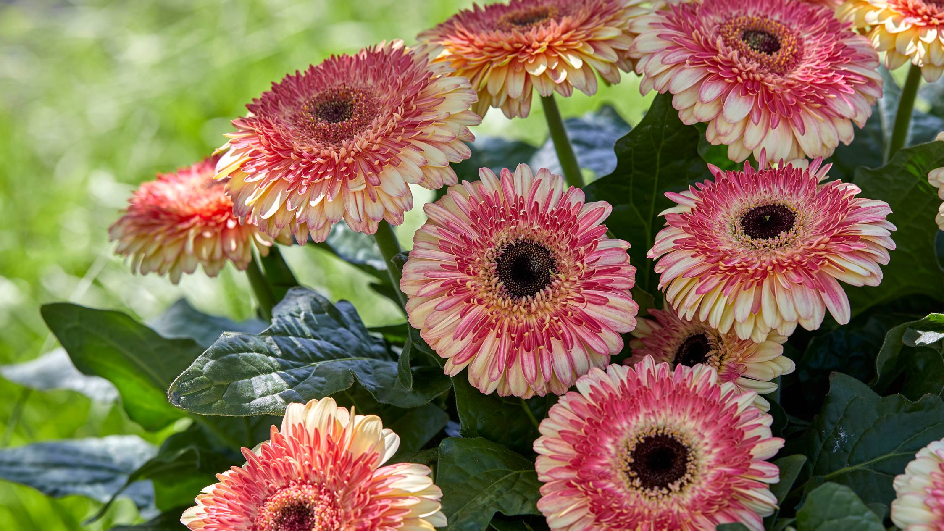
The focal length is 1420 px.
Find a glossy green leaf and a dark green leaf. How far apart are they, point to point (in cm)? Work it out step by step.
Glossy green leaf: pixel (650, 180), depth ~ 62.6 cm
Dark green leaf: pixel (294, 364), depth ~ 58.4 cm
Difference in the image plane ~ 17.2 cm
Depth difference = 62.6 - 58.4 = 4.2 cm
Total distance = sqrt(difference in the image plane**2 + depth difference**2) = sqrt(17.2**2 + 4.2**2) = 17.7 cm
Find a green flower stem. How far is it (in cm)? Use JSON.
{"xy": [904, 113], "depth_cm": 66.0}
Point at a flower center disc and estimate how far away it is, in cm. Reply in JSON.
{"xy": [659, 462], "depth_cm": 51.0}
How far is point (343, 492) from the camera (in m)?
0.515
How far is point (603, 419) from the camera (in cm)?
51.4
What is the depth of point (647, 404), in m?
0.519
